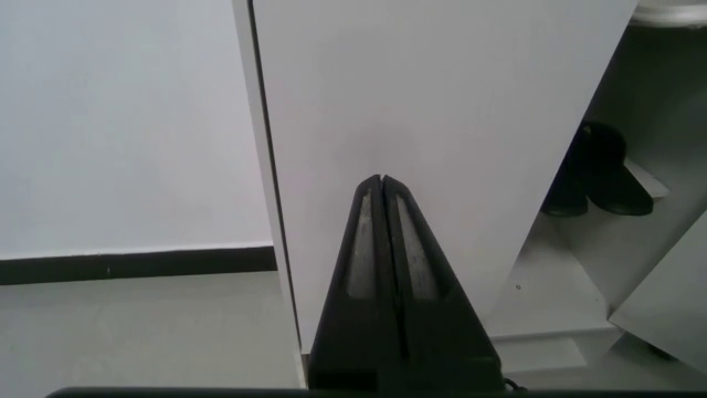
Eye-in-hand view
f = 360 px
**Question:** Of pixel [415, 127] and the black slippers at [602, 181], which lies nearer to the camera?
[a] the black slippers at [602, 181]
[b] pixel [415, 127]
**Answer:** [b]

